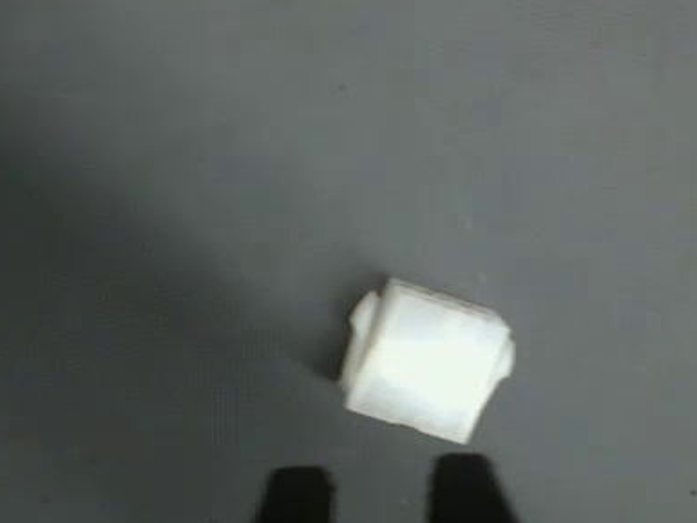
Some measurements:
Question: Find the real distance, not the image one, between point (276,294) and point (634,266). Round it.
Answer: 7 cm

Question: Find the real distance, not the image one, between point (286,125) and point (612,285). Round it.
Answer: 7 cm

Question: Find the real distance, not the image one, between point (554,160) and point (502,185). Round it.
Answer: 1 cm

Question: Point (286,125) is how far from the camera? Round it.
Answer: 20 cm

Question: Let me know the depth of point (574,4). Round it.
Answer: 20 cm

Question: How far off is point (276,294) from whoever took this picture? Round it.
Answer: 21 cm

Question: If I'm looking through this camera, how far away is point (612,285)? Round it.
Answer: 22 cm

